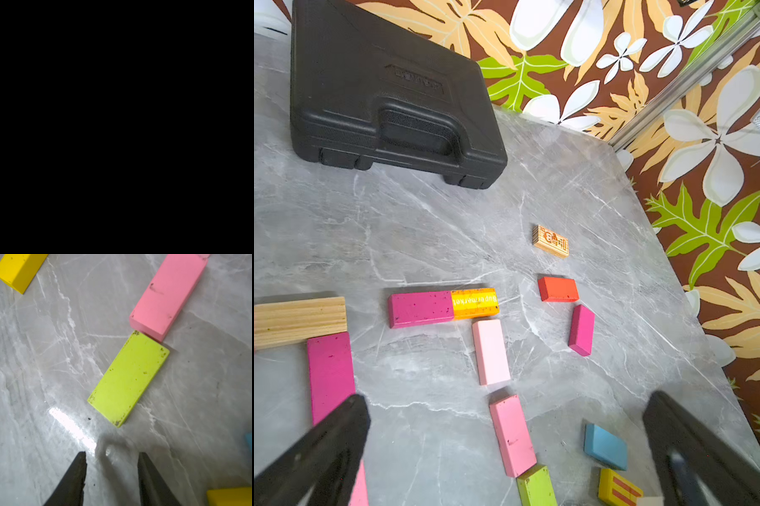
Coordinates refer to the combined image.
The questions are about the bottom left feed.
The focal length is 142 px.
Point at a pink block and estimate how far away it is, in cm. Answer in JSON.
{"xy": [168, 296], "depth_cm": 10.1}
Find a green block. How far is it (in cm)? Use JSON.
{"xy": [129, 378], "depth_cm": 10.0}
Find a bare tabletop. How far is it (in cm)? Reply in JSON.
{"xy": [10, 367], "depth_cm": 14.1}
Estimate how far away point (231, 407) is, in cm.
9.7
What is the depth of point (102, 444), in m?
0.112
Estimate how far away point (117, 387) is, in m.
0.101
